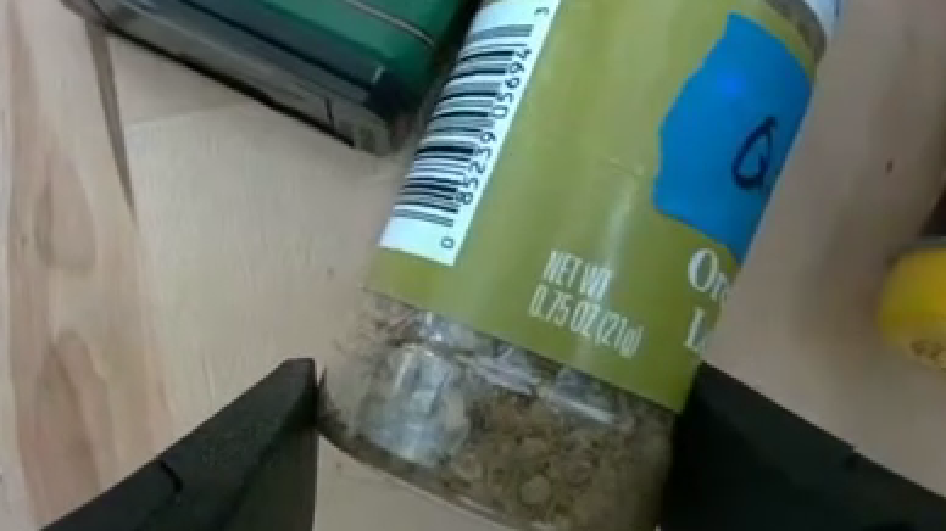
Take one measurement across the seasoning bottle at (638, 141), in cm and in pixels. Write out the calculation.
Actual size ~ 3.7 cm
Endpoints: (452, 74), (768, 189)
Apparent size = sqrt((768 - 452)**2 + (189 - 74)**2) = 336 px
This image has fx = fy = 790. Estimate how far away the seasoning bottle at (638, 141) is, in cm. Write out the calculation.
Distance from the camera = focal length * actual size / apparent size = 790 * 3.7 / 336 = 8.7 cm
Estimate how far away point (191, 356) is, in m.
0.125
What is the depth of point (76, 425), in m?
0.123
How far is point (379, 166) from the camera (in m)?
0.130
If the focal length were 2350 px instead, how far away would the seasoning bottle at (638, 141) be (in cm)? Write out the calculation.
Distance from the camera = focal length * actual size / apparent size = 2350 * 3.7 / 336 = 25.9 cm
